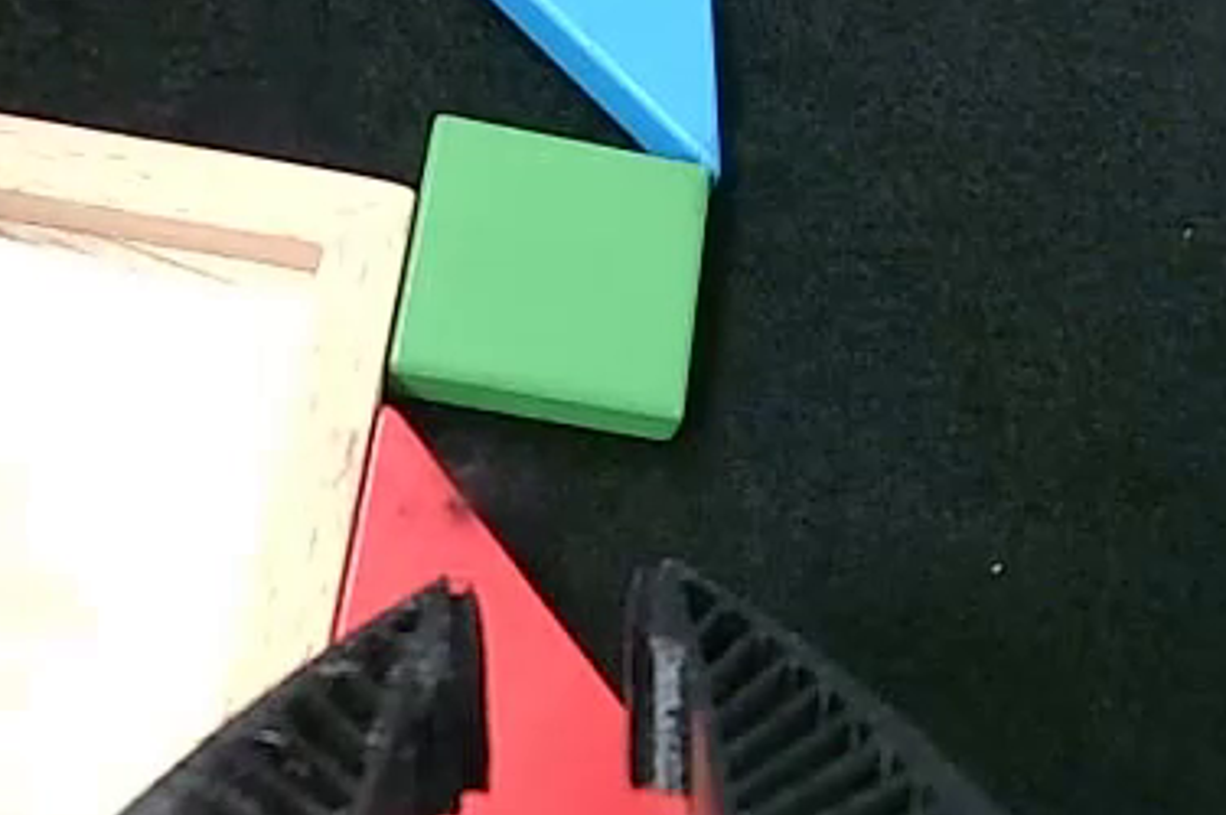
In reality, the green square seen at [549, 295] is 35 millimetres wide.
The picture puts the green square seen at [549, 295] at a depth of 177 millimetres.
